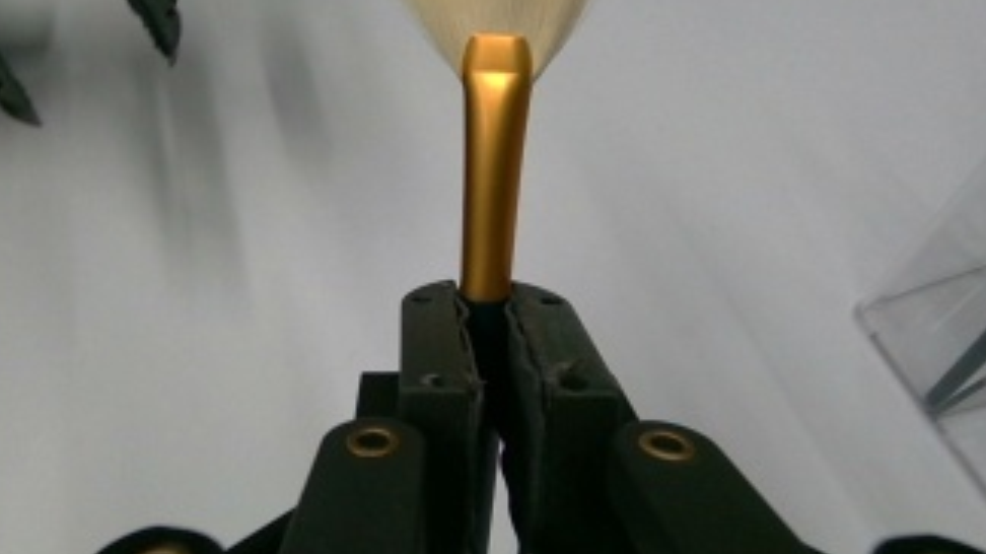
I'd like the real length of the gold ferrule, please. 0.037 metres
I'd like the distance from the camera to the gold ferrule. 0.084 metres
